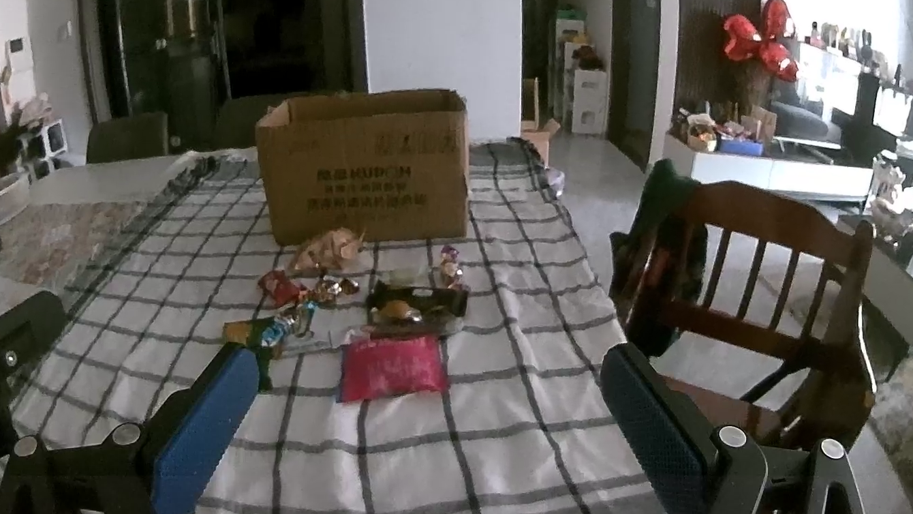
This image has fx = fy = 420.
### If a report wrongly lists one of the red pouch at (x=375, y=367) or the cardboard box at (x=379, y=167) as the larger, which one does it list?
the red pouch

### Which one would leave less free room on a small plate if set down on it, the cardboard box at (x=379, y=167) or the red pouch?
the cardboard box

